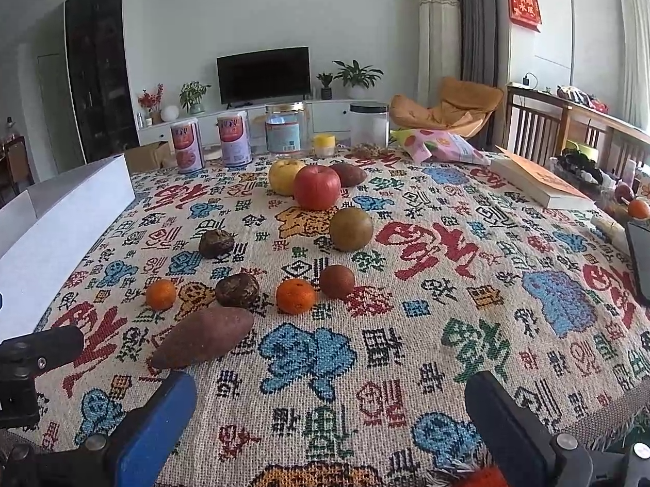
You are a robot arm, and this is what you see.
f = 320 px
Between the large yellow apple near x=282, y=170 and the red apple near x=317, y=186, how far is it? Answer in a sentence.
My estimate is 87 millimetres.

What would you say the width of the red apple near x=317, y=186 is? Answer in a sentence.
I'd put it at 64 millimetres.

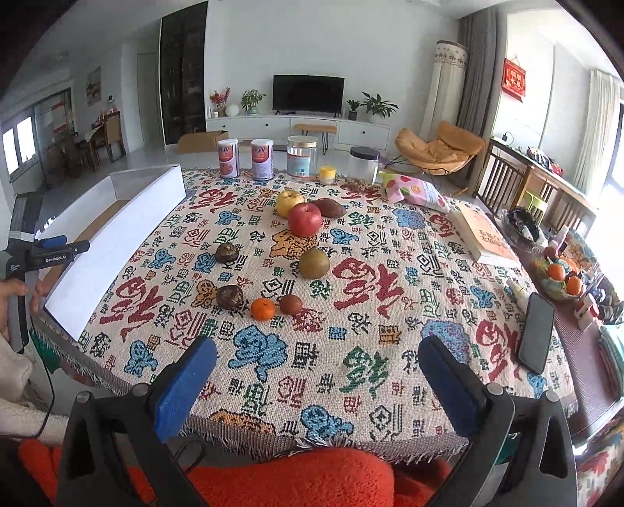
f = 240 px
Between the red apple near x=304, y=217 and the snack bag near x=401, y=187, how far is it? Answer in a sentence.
My estimate is 322 millimetres.

